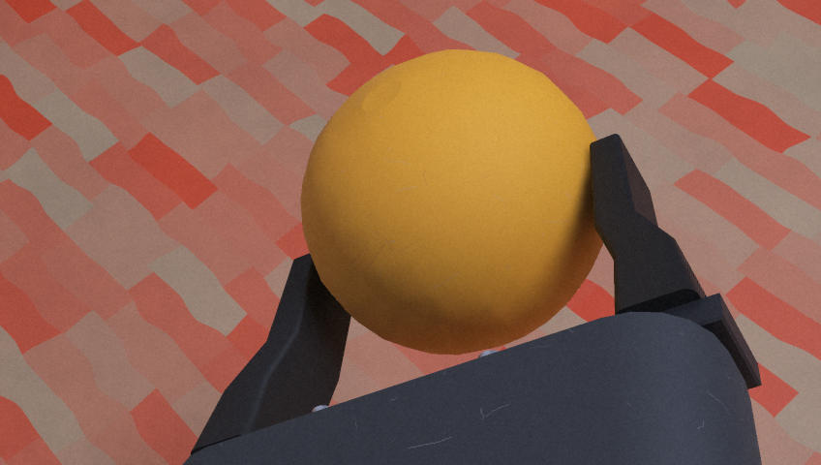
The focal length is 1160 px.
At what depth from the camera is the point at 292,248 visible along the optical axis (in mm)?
507

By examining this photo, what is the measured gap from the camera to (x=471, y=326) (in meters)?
0.234

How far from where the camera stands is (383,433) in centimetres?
18.9

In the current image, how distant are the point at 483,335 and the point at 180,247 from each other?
300mm

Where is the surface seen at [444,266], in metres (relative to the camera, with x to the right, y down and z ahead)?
(0.007, 0.007, 0.224)

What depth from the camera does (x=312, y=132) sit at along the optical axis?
54.9cm

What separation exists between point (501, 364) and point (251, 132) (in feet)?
1.258

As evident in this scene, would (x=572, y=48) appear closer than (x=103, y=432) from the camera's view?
No

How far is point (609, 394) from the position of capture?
0.169 m

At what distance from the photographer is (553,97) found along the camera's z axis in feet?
0.780

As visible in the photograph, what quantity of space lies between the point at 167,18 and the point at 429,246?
423mm

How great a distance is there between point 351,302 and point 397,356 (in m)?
0.230

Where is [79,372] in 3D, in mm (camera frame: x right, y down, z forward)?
(-136, 58, 476)

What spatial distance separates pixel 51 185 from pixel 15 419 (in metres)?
0.125

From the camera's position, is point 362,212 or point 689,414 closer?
point 689,414

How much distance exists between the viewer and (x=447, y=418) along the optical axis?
0.184 meters

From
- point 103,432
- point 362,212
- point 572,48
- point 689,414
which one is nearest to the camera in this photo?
point 689,414

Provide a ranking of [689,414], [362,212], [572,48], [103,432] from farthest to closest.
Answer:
[572,48] > [103,432] > [362,212] > [689,414]

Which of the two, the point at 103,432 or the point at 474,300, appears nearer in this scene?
the point at 474,300

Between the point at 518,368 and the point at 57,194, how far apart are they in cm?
40.0

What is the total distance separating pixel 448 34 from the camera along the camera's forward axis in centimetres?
58.3

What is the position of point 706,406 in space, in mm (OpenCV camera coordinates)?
(43, 25, 168)

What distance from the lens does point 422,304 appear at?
230 millimetres
